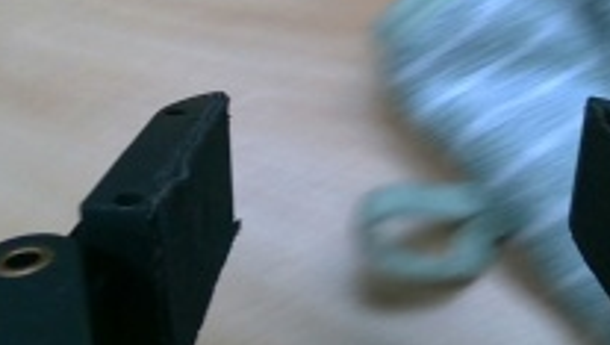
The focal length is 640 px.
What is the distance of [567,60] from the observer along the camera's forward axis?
153mm

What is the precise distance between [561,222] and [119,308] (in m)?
0.098

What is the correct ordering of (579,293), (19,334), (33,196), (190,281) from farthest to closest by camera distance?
(33,196)
(579,293)
(190,281)
(19,334)

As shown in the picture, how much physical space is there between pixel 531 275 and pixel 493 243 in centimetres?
1.3

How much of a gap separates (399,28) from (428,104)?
0.79 inches

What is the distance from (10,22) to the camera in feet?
0.642

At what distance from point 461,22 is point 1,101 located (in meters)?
0.126

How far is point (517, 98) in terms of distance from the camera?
14.8 cm

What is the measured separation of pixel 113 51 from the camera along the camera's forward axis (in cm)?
18.8

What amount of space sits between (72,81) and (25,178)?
32 millimetres

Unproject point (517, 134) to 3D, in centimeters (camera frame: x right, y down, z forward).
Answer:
(4.9, -0.9, 14.4)

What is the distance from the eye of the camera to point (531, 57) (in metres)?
0.152

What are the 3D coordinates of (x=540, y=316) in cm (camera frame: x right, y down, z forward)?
(5.4, 3.3, 14.4)

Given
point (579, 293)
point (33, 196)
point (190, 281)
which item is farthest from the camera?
point (33, 196)

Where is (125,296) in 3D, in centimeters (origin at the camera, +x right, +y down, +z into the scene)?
(-2.0, 1.4, 7.6)

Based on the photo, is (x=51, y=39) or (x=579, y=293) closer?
(x=579, y=293)

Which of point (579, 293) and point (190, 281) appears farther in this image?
point (579, 293)

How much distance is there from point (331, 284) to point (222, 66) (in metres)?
0.072

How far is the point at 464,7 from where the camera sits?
0.498 ft

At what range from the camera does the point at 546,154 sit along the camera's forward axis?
14.1cm

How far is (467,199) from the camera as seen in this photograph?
14.6cm

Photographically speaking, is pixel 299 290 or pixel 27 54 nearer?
pixel 299 290

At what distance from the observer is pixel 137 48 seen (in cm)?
18.9
